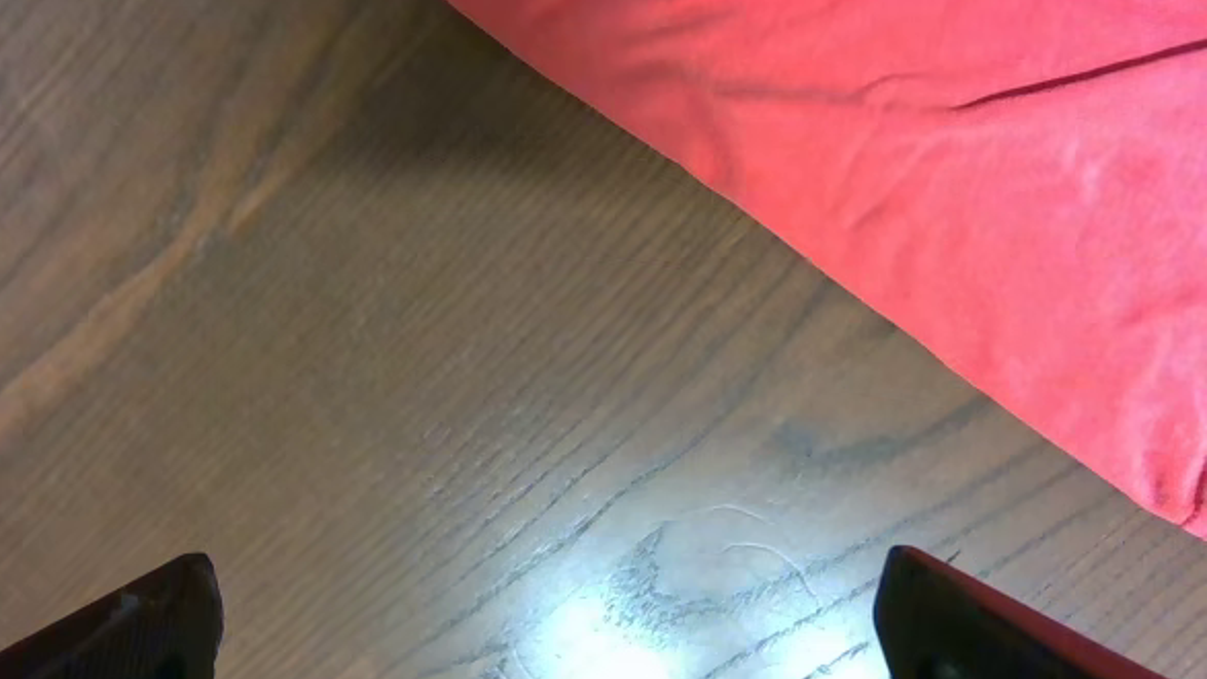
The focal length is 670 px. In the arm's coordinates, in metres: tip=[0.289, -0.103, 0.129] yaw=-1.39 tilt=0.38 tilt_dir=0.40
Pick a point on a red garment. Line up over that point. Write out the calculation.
Red garment: pixel (953, 136)
Going straight down, the gripper lands at: (579, 438)
Offset right in the picture ≈ 0.119 m
Offset up in the picture ≈ 0.099 m
Picture right, in the arm's axes = (cos(yaw), sin(yaw)) = (cos(-1.39), sin(-1.39)) = (0.180, -0.984)
Picture up, in the arm's axes = (-sin(yaw), cos(yaw)) = (0.984, 0.180)
Move = offset right · picture right + offset up · picture up = 0.119 · (0.180, -0.984) + 0.099 · (0.984, 0.180) = (0.119, -0.099) m
New position = tip + move = (0.289, -0.103) + (0.119, -0.099) = (0.408, -0.202) m
Length of the move = √(0.119² + (-0.099)²) = 0.155 m
Lined up already (within 0.02 m)? 0.155 ≥ 0.02, so no
